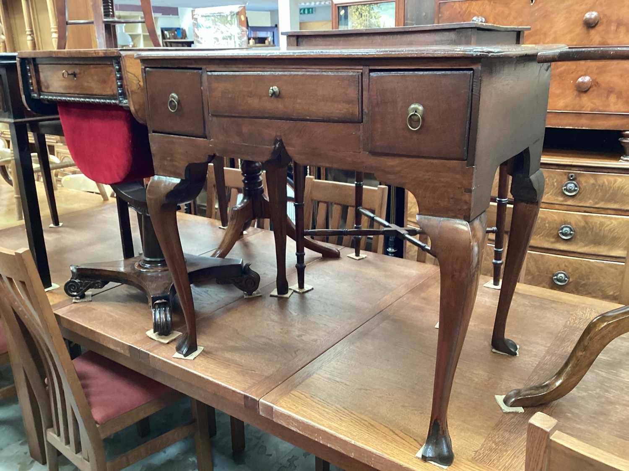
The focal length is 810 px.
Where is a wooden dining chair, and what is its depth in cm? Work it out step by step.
Position in the image: (340, 205)
Edges: (304, 195), (378, 226)
Apparent size = sqrt((378 - 304)**2 + (226 - 195)**2) = 80 px
Actual size ~ 30.3 cm
Distance = focal length * actual size / apparent size = 810 * 30.3 / 80 = 306.8 cm
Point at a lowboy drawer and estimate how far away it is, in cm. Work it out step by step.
Position in the image: (287, 95)
Edges: (209, 93), (359, 98)
Apparent size = sqrt((359 - 209)**2 + (98 - 93)**2) = 150 px
Actual size ~ 33.5 cm
Distance = focal length * actual size / apparent size = 810 * 33.5 / 150 = 180.9 cm
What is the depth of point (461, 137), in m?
1.606
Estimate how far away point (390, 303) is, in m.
2.477
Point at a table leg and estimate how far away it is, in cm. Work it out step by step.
Position in the image: (451, 315)
Edges: (440, 463), (460, 220)
Apparent size = sqrt((460 - 440)**2 + (463 - 220)**2) = 244 px
Actual size ~ 50.8 cm
Distance = focal length * actual size / apparent size = 810 * 50.8 / 244 = 168.6 cm
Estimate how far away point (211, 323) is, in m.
2.370
